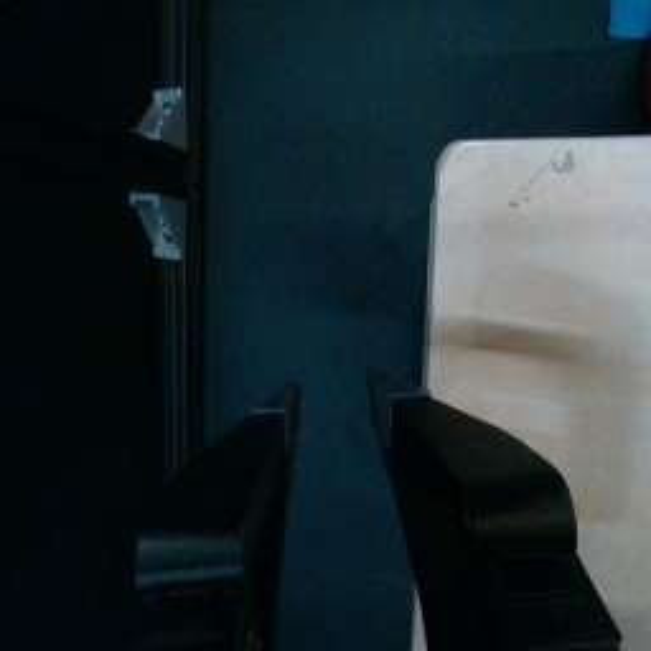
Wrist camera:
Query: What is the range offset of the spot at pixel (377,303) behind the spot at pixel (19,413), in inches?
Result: 3.2 inches
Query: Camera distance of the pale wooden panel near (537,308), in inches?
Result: 5.4 inches
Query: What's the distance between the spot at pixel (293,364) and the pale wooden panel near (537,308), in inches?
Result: 7.5 inches
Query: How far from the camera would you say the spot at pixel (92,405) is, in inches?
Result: 9.6 inches
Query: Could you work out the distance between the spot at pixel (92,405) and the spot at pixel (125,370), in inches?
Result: 1.2 inches
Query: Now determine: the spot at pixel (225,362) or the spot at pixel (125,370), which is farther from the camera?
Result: the spot at pixel (225,362)
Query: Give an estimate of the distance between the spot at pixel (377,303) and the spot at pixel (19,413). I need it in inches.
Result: 8.4 inches
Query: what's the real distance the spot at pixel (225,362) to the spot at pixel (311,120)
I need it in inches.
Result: 5.9 inches
